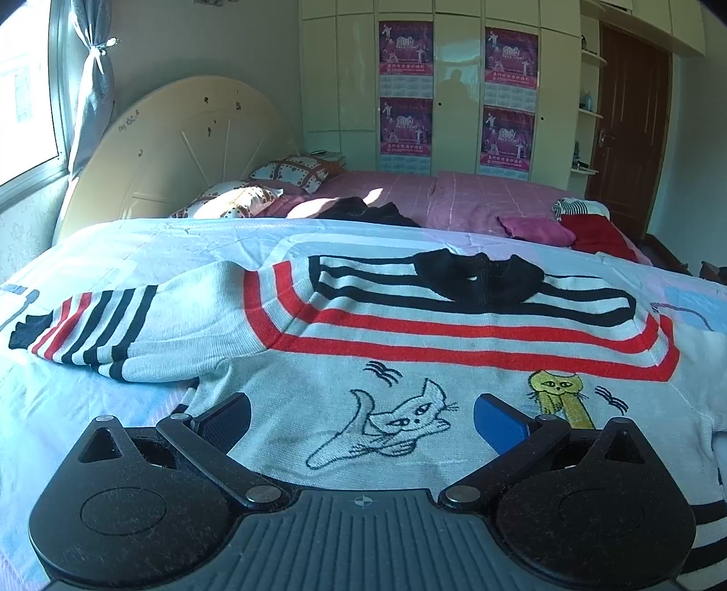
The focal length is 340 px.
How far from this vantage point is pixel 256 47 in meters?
1.479

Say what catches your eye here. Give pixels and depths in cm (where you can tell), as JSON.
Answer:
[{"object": "pink bedspread", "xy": [472, 200], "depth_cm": 134.2}, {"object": "rounded cream headboard", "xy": [181, 150], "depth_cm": 115.7}, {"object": "brown door", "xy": [631, 127]}, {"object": "pale blue sheet", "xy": [136, 245], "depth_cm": 47.1}, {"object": "black collar", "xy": [479, 277], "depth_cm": 35.1}, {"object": "curtained window", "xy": [27, 91]}]

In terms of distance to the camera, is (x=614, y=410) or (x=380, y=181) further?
(x=380, y=181)

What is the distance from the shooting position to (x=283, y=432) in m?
0.207

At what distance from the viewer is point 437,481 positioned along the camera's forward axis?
7.02 inches

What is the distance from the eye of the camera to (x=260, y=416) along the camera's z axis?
0.216 m

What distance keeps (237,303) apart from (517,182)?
186.8 cm

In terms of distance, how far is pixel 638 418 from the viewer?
0.192 m

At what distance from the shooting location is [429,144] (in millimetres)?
2228

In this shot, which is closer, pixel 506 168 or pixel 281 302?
pixel 281 302

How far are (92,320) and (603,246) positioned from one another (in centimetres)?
135.7

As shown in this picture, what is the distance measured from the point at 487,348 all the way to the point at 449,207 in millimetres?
1081

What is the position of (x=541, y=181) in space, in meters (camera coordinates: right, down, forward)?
(1.323, -1.013, 2.171)

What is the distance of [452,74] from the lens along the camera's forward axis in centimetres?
187.5

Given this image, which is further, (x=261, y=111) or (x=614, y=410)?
(x=261, y=111)

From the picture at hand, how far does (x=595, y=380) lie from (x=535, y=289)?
0.131m

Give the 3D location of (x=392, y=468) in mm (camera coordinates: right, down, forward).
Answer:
(16, 89, 187)

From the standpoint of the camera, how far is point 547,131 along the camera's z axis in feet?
6.370
